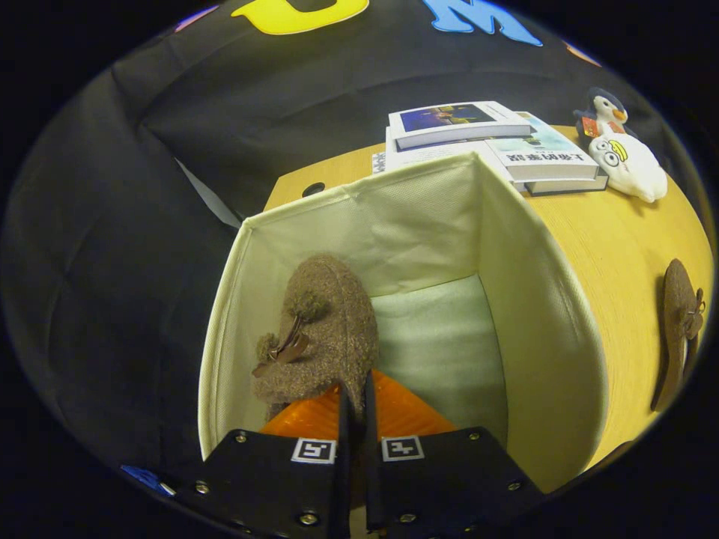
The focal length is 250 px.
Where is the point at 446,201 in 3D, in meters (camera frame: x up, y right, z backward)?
(0.059, 0.065, -0.170)

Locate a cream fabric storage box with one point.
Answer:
[545, 329]

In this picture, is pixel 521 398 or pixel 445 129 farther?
pixel 445 129

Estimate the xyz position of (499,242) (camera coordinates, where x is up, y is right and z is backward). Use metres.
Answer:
(0.023, 0.099, -0.153)

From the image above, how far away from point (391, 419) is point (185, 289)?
27.97 inches

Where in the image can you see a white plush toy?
(628,169)

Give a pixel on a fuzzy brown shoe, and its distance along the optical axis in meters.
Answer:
(320, 329), 0.132 meters

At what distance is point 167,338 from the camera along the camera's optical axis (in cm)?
47.1

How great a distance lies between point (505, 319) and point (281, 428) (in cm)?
17.9

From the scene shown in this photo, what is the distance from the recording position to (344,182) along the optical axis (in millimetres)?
494

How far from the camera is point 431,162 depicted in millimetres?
147

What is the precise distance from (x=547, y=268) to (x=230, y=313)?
188mm

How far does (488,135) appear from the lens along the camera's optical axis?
29.5 centimetres

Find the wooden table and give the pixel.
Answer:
(621, 247)

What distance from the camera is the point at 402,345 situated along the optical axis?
234 millimetres

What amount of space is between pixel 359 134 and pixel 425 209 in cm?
55.5

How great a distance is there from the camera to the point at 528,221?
0.103 meters

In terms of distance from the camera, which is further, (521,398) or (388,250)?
(388,250)

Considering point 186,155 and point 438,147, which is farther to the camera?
point 186,155

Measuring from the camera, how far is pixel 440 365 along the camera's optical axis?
0.681 ft

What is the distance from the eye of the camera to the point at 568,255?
0.230 metres
